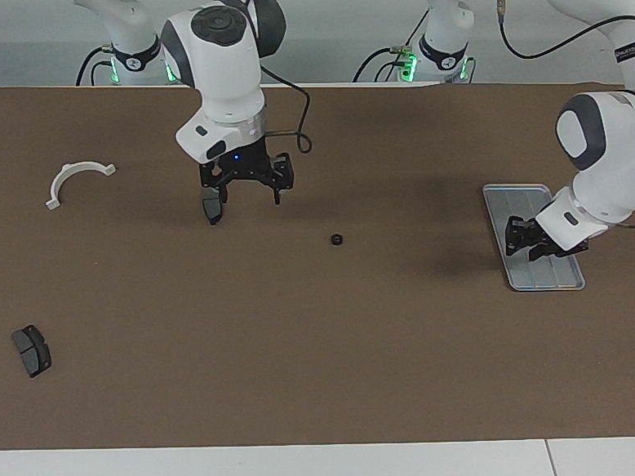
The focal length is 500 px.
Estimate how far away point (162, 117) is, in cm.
117.5
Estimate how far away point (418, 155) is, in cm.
112.4
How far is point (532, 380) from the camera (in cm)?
84.0
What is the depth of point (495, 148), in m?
1.132
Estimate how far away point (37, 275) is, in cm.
93.5
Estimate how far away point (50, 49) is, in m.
1.902
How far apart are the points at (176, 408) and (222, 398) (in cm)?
7.4
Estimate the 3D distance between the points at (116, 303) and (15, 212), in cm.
31.0
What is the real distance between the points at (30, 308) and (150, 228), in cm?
25.0
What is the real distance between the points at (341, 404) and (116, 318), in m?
0.417
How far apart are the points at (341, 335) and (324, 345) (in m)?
0.036
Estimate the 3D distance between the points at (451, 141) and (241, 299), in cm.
59.2
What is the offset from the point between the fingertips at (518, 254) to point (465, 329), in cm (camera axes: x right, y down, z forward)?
-10.7, 12.9, -2.8
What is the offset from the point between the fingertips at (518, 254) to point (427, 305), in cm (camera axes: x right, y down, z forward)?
-16.8, 9.3, -0.3
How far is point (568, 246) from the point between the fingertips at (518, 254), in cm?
21.9
